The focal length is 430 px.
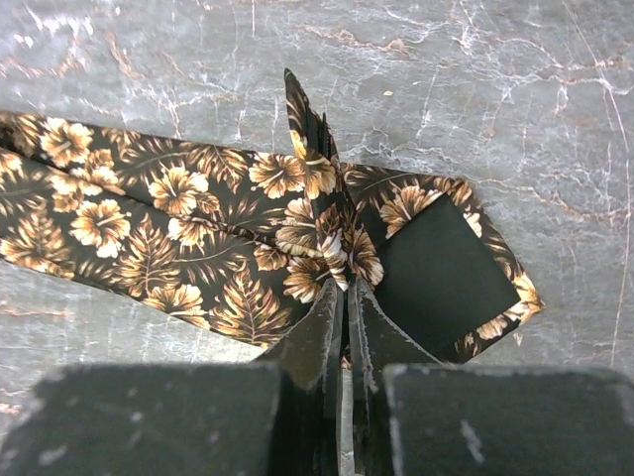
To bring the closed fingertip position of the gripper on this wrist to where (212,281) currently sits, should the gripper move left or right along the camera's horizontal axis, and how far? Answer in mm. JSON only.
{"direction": "left", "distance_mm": 49}

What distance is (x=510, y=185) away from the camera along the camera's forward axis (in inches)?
6.27

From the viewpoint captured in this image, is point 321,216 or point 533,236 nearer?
point 321,216

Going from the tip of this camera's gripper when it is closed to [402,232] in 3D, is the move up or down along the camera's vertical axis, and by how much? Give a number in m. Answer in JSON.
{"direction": "up", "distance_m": 0.019}

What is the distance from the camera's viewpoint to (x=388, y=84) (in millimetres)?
177

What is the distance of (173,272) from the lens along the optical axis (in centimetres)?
16.8

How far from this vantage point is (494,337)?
0.145 meters

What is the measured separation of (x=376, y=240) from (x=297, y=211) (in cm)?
3.3

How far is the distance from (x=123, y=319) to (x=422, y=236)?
12.4 centimetres

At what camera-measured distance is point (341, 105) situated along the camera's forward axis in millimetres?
179

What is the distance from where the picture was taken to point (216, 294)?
16.0 cm

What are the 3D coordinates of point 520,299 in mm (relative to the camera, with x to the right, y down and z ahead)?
(72, 22, 146)

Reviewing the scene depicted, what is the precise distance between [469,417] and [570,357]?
14.0 cm

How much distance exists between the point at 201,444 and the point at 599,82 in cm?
19.3

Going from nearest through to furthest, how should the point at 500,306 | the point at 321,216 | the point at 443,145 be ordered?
the point at 321,216
the point at 500,306
the point at 443,145

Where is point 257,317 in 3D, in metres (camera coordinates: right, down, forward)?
(-0.021, 0.028, 0.155)

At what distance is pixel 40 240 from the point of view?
183 mm

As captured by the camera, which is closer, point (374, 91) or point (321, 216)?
point (321, 216)

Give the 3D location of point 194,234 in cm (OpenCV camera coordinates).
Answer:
(-4.7, -0.1, 17.1)

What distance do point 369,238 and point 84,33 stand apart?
0.171 m

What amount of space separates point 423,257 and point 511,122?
0.066 meters

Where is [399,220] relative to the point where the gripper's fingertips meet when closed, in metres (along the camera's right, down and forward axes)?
(0.020, -0.024, 0.010)

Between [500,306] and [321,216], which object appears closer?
[321,216]

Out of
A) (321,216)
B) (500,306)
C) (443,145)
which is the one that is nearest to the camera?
(321,216)

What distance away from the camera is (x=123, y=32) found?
8.19 inches

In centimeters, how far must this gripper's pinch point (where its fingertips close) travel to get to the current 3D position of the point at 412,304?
2.6

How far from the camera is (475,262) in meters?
0.151
